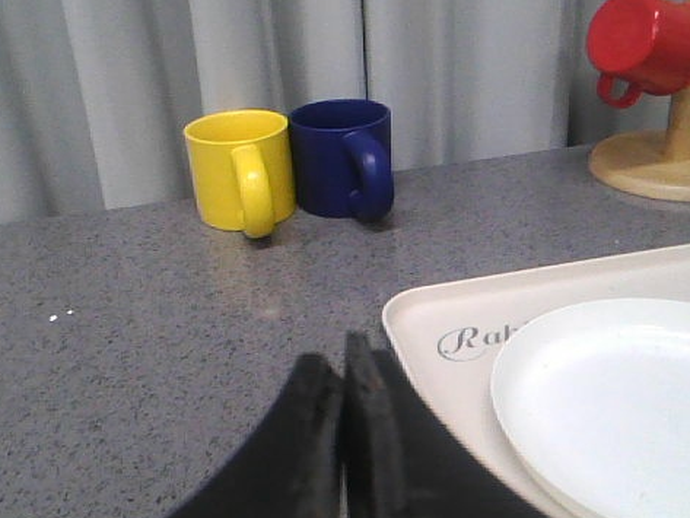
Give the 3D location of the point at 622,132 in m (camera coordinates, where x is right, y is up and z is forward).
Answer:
(0.284, 0.130, 0.736)

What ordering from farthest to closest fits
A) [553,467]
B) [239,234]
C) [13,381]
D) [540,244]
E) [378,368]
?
[239,234], [540,244], [13,381], [553,467], [378,368]

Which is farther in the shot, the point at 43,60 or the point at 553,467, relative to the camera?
the point at 43,60

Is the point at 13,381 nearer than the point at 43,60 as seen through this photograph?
Yes

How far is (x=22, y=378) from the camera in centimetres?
44.6

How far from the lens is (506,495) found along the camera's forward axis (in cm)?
7.5

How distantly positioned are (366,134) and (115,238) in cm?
23.2

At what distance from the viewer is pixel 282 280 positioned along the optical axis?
528mm

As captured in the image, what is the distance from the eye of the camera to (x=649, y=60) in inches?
20.88

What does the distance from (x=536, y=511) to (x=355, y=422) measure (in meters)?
0.040

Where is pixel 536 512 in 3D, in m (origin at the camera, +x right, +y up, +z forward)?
(0.019, -0.025, 0.072)

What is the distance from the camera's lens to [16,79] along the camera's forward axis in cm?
62.9

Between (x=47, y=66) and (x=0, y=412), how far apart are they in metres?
0.343

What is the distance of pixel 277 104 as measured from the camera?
673 mm

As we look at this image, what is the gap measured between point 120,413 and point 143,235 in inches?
9.29

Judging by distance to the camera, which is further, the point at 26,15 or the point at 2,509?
the point at 26,15

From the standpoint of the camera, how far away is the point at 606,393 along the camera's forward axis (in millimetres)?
393

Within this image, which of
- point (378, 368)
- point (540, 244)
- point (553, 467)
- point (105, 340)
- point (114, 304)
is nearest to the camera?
point (378, 368)

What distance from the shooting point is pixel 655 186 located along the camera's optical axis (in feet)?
1.978

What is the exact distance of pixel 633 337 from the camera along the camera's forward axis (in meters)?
0.427

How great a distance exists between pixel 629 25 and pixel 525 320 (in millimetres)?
249

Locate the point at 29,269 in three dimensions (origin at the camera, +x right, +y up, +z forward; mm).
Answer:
(-252, -8, 575)

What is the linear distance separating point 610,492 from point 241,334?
0.788ft
